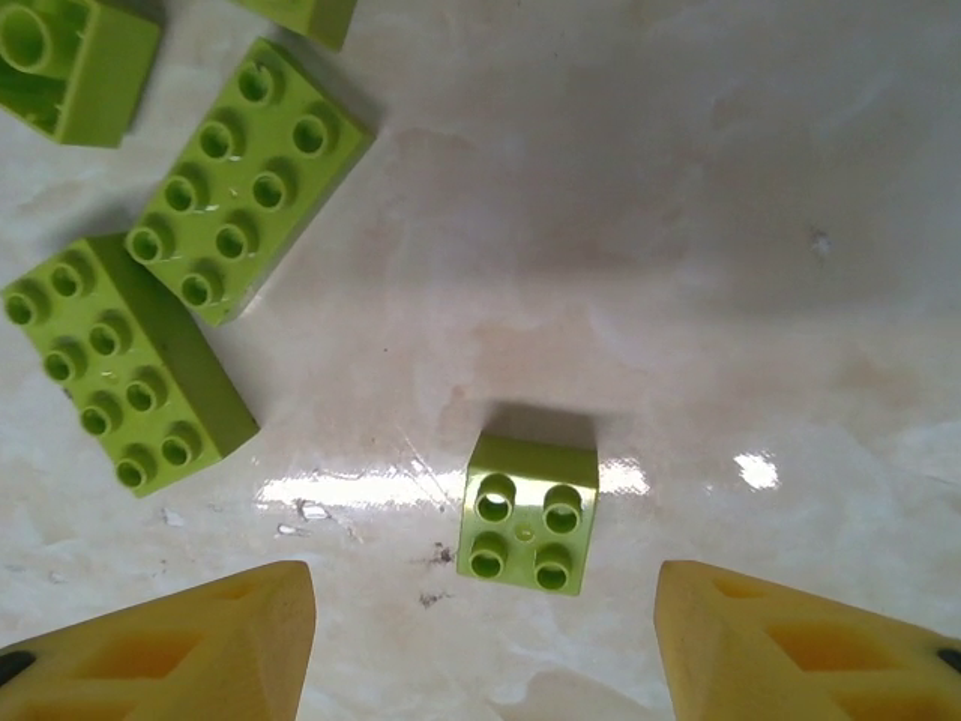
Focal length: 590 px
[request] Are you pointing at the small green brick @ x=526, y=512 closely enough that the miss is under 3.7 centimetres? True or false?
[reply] True.
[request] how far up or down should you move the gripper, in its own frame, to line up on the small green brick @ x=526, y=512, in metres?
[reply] down: 0.020
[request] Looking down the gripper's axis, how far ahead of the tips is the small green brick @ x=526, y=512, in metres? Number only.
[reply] 0.043
